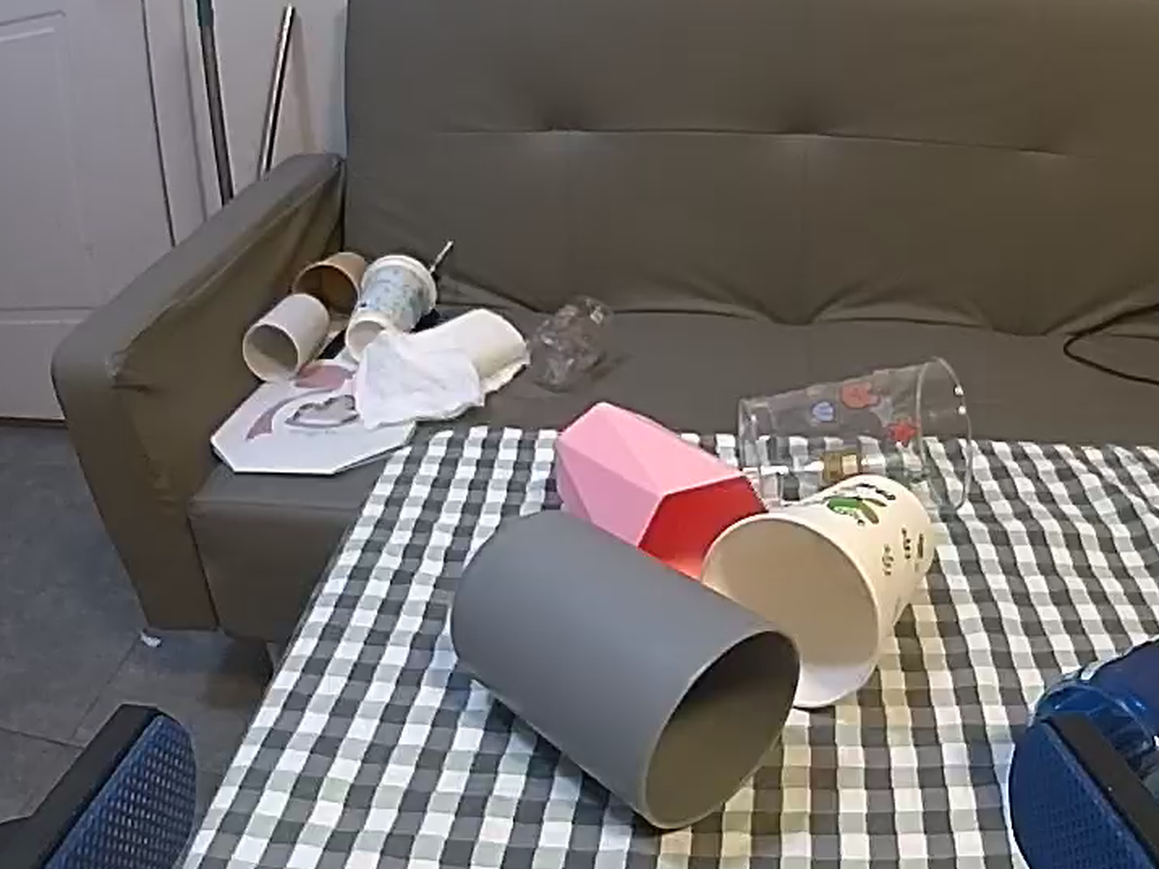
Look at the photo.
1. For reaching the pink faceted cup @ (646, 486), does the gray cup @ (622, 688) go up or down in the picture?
up
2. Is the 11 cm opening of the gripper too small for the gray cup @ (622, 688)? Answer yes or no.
No.
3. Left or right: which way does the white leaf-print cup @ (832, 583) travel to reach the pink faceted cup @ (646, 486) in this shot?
left
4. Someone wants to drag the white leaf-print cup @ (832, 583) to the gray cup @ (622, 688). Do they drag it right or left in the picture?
left
